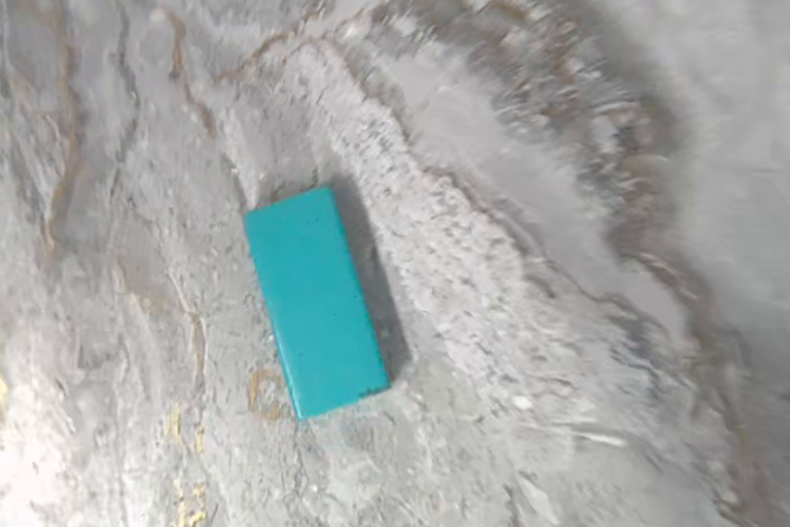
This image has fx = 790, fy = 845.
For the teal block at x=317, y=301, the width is 30 mm.
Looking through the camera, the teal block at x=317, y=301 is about 235 mm away.
